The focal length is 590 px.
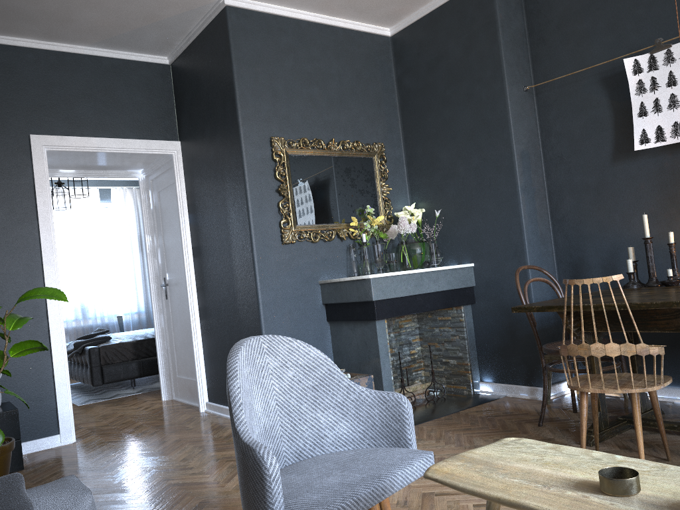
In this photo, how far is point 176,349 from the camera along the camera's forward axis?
217 inches

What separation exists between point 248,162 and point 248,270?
0.75m

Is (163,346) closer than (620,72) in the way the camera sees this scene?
No

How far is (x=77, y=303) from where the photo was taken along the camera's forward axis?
8.62 metres

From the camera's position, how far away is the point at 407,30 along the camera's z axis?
4.79m

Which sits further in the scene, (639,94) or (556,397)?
(556,397)

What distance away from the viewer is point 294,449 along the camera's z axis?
73.3 inches

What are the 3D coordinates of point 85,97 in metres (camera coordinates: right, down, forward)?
(-1.98, -1.30, 4.60)

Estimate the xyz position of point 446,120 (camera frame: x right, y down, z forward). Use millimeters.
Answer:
(819, -1105, 4523)

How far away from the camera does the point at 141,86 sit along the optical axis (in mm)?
4858

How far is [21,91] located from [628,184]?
4283 millimetres

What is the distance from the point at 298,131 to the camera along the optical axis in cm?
435

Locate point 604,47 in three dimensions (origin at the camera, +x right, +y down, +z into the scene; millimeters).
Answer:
(1695, -1390, 3772)

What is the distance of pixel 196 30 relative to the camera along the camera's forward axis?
4490 mm

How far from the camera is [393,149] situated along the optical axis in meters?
4.87

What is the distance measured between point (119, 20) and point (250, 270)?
2.05 meters

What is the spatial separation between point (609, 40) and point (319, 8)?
6.72ft

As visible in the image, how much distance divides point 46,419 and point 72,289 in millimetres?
4794

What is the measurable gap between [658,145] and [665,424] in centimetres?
160

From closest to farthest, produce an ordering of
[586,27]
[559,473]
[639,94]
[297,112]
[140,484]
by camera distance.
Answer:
[559,473] < [140,484] < [639,94] < [586,27] < [297,112]

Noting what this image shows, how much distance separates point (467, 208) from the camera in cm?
442

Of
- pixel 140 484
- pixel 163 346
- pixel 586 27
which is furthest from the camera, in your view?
pixel 163 346

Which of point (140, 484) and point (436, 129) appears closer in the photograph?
point (140, 484)
